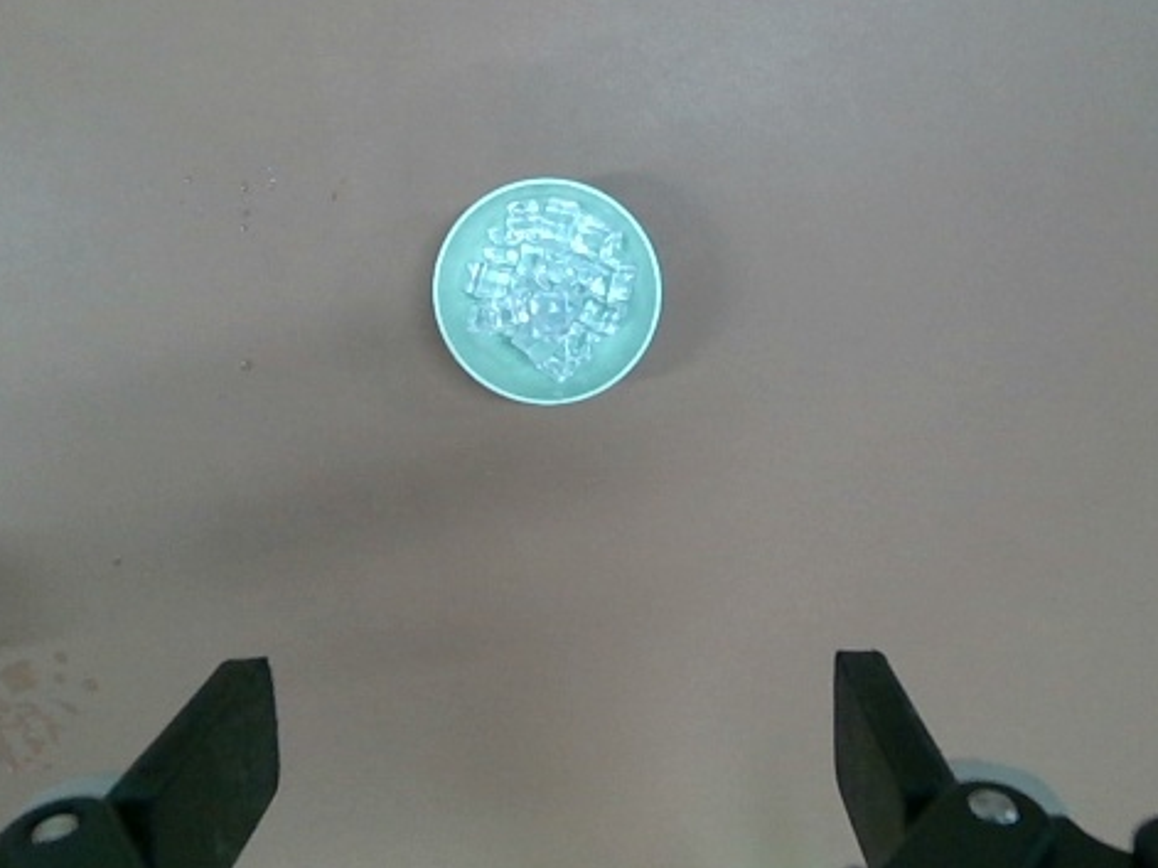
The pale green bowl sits 58.3 cm from the camera.
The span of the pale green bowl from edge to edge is 13.4 cm.
